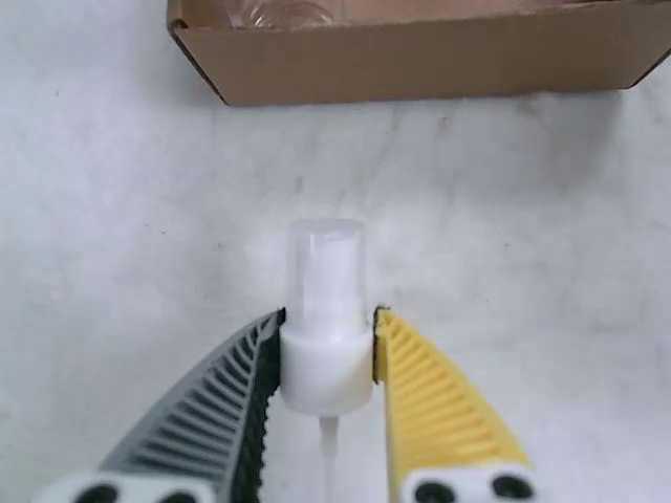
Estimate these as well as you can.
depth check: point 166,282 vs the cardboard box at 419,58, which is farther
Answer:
point 166,282
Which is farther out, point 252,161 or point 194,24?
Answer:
point 252,161
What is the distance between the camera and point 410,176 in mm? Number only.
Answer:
186
